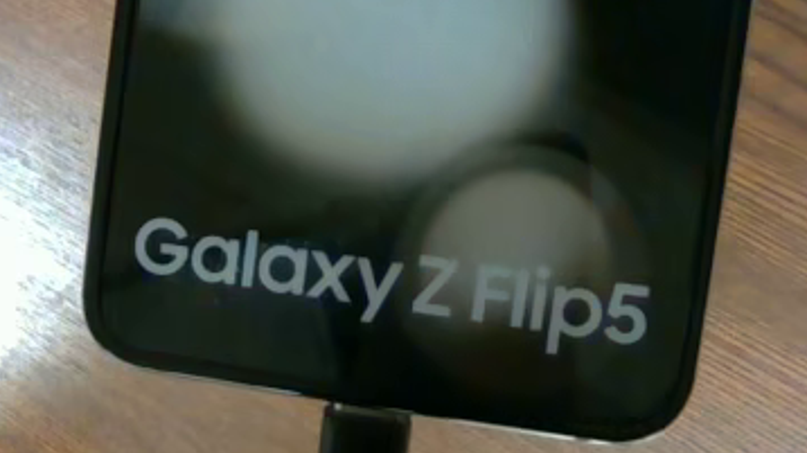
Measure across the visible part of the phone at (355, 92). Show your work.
Actual size ≈ 6.9 cm
Edges: (110, 58), (729, 146)
Apparent size = √((729 − 110)² + (146 − 58)²) = 625 px
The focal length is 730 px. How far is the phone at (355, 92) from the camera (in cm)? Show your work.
Depth = focal length × actual size ÷ apparent size = 730 × 6.9 ÷ 625 = 8.1 cm
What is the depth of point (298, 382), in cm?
8.2
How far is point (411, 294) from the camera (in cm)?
8.0
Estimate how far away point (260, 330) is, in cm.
8.2
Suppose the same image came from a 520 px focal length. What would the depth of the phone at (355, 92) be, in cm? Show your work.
Depth = focal length × actual size ÷ apparent size = 520 × 6.9 ÷ 625 = 5.7 cm
